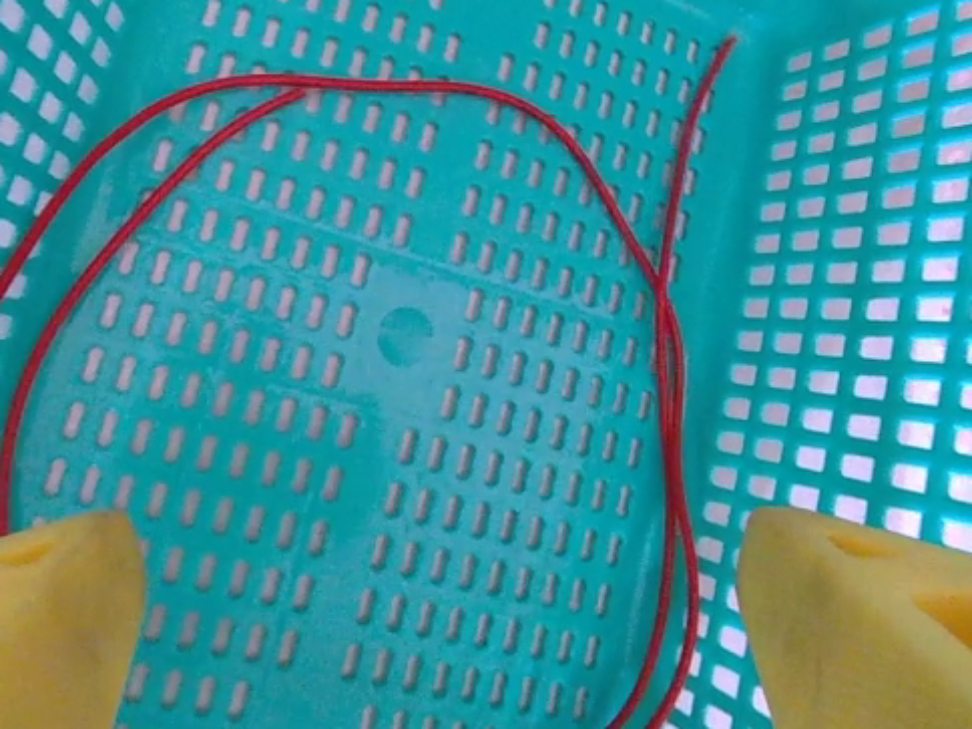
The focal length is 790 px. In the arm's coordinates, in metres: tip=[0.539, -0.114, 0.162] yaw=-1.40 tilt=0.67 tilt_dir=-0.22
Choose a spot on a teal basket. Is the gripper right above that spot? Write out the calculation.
Teal basket: pixel (356, 384)
Going straight down, the gripper lands at: (302, 459)
Error right in the picture ≈ 0.016 m
Error up in the picture ≈ 0.020 m
Picture right, in the arm's axes = (cos(yaw), sin(yaw)) = (cos(-1.40), sin(-1.40)) = (0.170, -0.985)
Picture up, in the arm's axes = (-sin(yaw), cos(yaw)) = (0.985, 0.170)
Move = error right * picture right + error up * picture up = 0.016 * (0.170, -0.985) + 0.020 * (0.985, 0.170) = (0.022, -0.012) m
Target = tip + move = (0.539, -0.114) + (0.022, -0.012) = (0.561, -0.126) m
Distance to move = sqrt(0.022^2 + (-0.012)^2) = 0.025 m
Lined up (within 0.02 m)? 0.025 >= 0.02, so no
